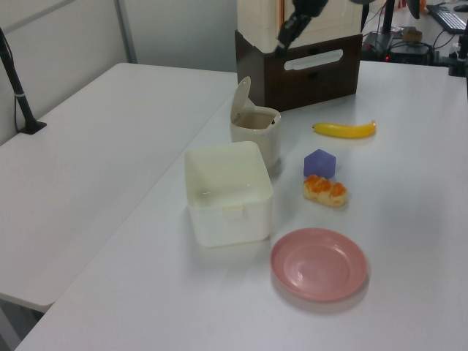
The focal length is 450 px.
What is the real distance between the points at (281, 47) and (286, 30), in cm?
7.1
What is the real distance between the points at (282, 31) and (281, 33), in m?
0.01
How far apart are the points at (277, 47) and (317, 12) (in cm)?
13.2
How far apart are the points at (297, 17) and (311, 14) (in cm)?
3.0
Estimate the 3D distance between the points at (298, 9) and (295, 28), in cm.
5.1
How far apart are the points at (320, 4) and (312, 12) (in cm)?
2.4
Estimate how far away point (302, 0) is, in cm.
99.4
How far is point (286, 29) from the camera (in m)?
1.02
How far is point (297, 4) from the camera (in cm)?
100.5
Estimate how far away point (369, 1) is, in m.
0.86
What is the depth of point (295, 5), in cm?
101.1
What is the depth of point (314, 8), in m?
1.00
